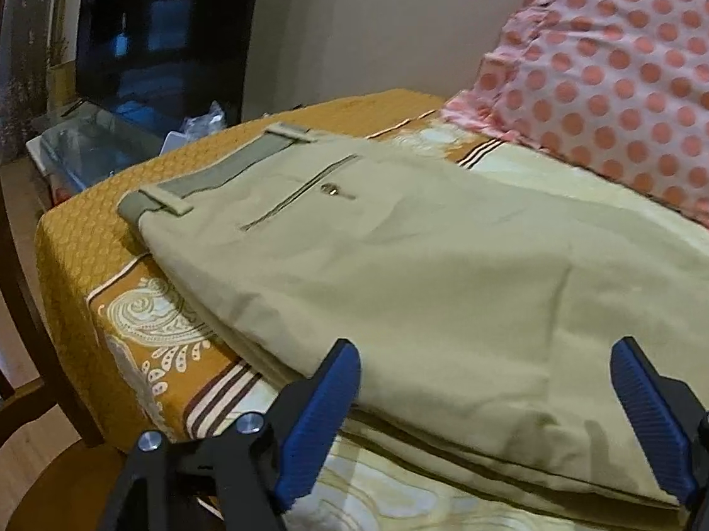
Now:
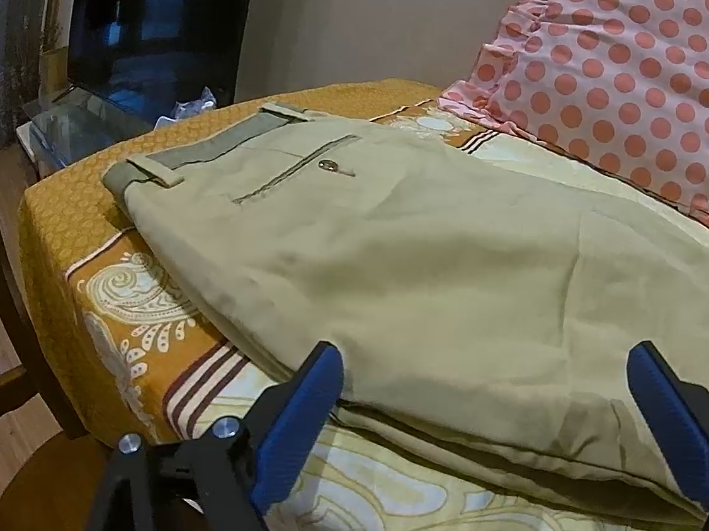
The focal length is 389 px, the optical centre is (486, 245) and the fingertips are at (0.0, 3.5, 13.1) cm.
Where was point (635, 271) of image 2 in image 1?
[627, 280]
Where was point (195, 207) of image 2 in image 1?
[205, 234]
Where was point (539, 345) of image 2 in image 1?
[528, 357]
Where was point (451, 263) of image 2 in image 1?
[445, 281]
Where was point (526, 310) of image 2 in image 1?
[517, 323]
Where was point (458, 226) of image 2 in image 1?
[452, 245]
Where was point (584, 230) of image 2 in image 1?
[576, 242]
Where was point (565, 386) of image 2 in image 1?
[549, 399]
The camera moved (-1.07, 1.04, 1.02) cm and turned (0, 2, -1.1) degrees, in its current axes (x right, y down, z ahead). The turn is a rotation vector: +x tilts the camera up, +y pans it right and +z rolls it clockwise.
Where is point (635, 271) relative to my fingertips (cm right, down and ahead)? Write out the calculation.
In image 1: (627, 280)
Lens distortion: small
With the camera's turn undone = (627, 280) rotated by (0, -2, 1.1) degrees = (611, 282)
Parallax in x = 611 - 635 = -24 px
Pixels from centre = 611 - 486 = 125 px
Depth = (focal length * move right - pixels from centre * move ahead) / parallax = (389 * (-1.07) - 125 * 1.02) / (-24) = (-416.23 - 127.5) / (-24) = -543.73 / (-24) = 22.7 cm
Right of the camera ~ 9.1 cm
Down from the camera ~ 1.6 cm
From the fingertips = (right, down, depth) - fingertips = (9.1, 1.6, 22.7) - (0.0, 3.5, 13.1) = (9.1, -1.9, 9.6) cm
Between the fingers? no
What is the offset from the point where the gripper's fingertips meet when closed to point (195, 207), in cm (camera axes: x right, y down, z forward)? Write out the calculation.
In image 1: (205, 234)
Lens distortion: too large to triangulate
Estimated depth ~ 14.4 cm
Right of the camera ~ -13.7 cm
Down from the camera ~ -1.8 cm
From the fingertips = (right, down, depth) - fingertips = (-13.7, -1.8, 14.4) - (0.0, 3.5, 13.1) = (-13.7, -5.3, 1.3) cm
Between the fingers? no
